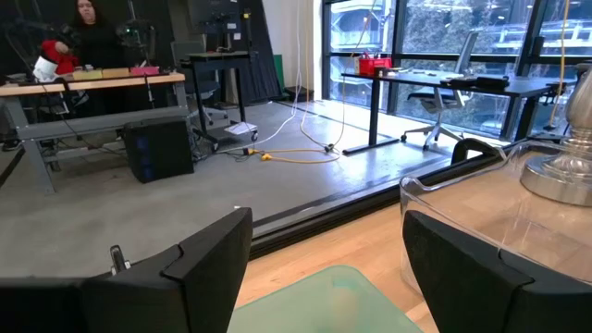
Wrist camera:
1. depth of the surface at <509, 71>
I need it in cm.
It's 299.6 centimeters away.
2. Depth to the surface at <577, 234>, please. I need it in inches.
That's 14.9 inches.
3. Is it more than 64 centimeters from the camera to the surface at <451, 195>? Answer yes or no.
no
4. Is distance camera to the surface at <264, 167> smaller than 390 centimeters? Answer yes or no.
yes
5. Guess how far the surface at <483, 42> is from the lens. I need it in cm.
The camera is 313.5 centimeters from the surface at <483, 42>.
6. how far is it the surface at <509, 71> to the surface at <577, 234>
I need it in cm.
333.8 centimeters
